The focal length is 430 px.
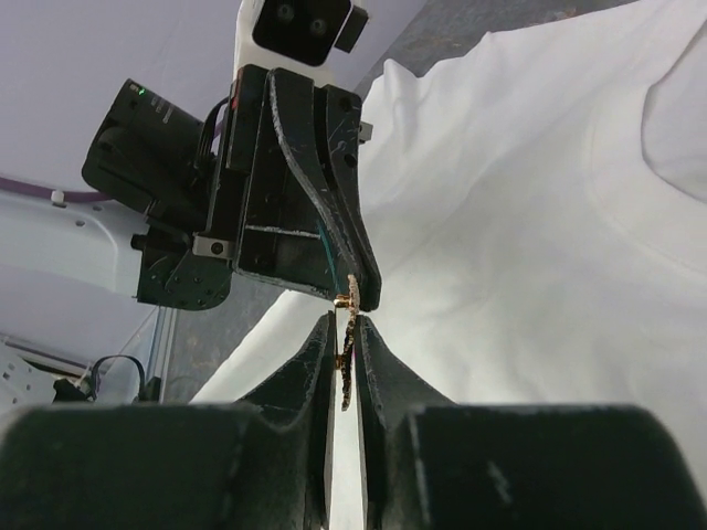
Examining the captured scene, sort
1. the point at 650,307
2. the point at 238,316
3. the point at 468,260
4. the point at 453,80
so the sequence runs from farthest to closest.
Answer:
the point at 238,316
the point at 453,80
the point at 468,260
the point at 650,307

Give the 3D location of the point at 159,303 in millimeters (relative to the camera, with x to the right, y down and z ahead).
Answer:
(-142, 27, 317)

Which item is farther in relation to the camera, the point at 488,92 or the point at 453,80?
the point at 453,80

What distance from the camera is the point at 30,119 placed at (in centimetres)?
56.7

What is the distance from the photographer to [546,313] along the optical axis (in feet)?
0.707

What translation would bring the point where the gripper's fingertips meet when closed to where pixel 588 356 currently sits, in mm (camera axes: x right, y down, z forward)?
(107, 19, 42)

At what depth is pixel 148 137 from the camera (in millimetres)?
250

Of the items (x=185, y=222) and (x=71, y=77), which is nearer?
(x=185, y=222)

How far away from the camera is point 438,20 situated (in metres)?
0.463

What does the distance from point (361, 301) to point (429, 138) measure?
0.815 ft

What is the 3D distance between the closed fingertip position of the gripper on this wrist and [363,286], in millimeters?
16

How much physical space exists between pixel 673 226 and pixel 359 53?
0.496 meters

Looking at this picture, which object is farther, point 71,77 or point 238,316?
point 71,77

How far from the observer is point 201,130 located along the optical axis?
0.268 metres

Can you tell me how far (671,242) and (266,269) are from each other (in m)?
0.181

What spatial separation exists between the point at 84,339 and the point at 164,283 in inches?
25.04

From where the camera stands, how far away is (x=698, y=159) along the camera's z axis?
19.2cm

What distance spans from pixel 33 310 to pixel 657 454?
0.925 m

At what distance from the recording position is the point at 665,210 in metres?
0.192

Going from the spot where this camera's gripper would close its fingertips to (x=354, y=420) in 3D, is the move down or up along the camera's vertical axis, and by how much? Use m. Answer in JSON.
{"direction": "down", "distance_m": 0.081}

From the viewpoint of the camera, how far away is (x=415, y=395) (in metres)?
0.083

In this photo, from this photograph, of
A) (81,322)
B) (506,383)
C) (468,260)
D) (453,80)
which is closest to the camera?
(506,383)

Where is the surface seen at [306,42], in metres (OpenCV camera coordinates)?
(-0.023, -0.117, 0.224)

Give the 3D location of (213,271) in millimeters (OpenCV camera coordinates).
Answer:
(-97, 4, 305)

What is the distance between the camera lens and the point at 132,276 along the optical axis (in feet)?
0.990

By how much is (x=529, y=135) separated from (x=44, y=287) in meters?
0.788

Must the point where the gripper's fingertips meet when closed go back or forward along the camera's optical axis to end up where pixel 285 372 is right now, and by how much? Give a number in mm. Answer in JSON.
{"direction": "back", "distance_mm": 53}
